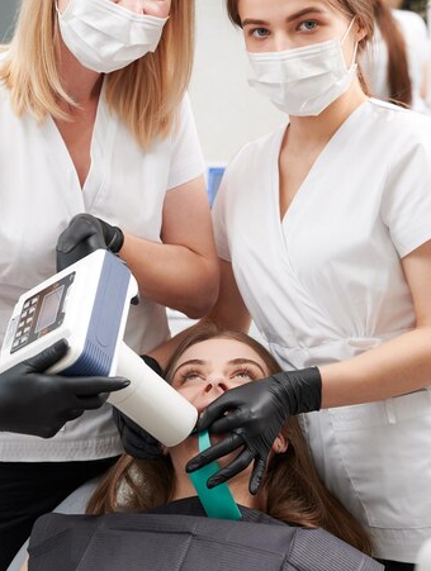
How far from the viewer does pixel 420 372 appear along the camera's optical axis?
1565mm

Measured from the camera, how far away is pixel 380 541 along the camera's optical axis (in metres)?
1.69

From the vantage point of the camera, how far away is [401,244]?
157cm

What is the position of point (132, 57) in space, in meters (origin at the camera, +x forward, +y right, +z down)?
(1.69, -0.14, -0.37)

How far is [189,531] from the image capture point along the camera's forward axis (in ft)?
5.27

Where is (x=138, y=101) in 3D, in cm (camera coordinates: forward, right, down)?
(179, -13, -32)

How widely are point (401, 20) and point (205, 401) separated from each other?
165 cm

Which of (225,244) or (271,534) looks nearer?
(271,534)

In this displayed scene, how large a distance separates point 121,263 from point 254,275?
30cm

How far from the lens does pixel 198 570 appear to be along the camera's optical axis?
60.8 inches

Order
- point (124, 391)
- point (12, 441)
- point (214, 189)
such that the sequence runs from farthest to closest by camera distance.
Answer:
point (214, 189) > point (12, 441) > point (124, 391)

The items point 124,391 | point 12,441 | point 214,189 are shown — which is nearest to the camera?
point 124,391

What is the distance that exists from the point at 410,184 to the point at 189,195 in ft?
1.42

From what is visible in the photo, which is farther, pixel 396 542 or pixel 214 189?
pixel 214 189

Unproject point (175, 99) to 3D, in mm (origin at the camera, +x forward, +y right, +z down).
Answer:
(1786, -69, -321)

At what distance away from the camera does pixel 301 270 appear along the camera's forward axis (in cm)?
165

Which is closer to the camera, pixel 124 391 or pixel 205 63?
pixel 124 391

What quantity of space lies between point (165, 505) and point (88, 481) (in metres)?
0.18

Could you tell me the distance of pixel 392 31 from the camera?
296 cm

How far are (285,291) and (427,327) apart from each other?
9.4 inches

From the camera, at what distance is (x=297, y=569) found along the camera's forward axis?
1524 millimetres

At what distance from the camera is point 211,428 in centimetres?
155

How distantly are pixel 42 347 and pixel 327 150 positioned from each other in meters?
0.62
